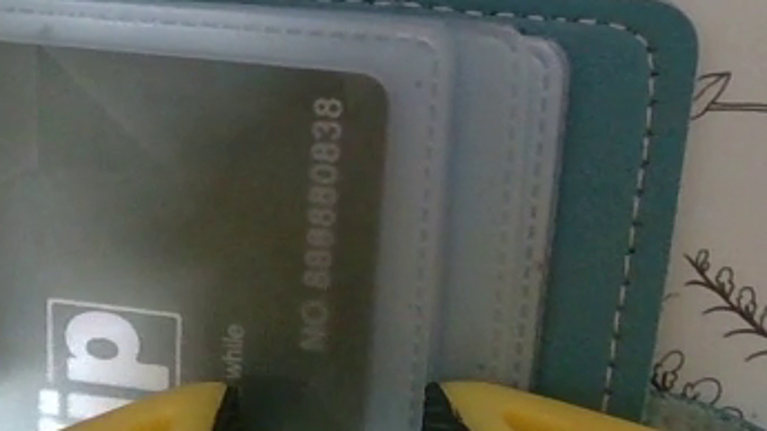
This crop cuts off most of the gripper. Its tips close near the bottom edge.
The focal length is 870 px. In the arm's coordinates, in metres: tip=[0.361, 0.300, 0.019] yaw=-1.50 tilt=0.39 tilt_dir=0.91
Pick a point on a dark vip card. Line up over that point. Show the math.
Dark vip card: at (161, 221)
Spot straight below the gripper: (339, 418)
Error right in the picture ≈ -0.017 m
Error up in the picture ≈ 0.022 m
Picture right, in the arm's axes = (cos(yaw), sin(yaw)) = (cos(-1.50), sin(-1.50)) = (0.071, -0.997)
Picture up, in the arm's axes = (-sin(yaw), cos(yaw)) = (0.997, 0.071)
Move = error right · picture right + error up · picture up = -0.017 · (0.071, -0.997) + 0.022 · (0.997, 0.071) = (0.021, 0.019) m
New position = tip + move = (0.361, 0.300) + (0.021, 0.019) = (0.382, 0.319) m
Length of the move = √(0.021² + 0.019²) = 0.028 m
Lined up to begin with (within 0.02 m)? 0.028 ≥ 0.02, so no
